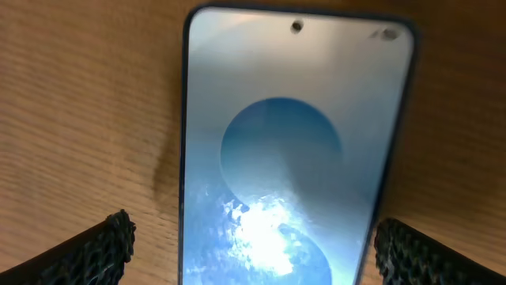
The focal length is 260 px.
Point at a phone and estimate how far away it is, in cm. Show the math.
Location: (297, 74)
Edges: (181, 144), (389, 150)
Span in the image = sqrt((389 - 181)^2 + (150 - 144)^2) = 208 px
Actual span: about 7.9 cm
Distance = focal length * actual span / span in the image = 260 * 7.9 / 208 = 9.9 cm
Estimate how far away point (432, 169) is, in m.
0.094
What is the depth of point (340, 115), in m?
0.092
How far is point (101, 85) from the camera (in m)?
0.101
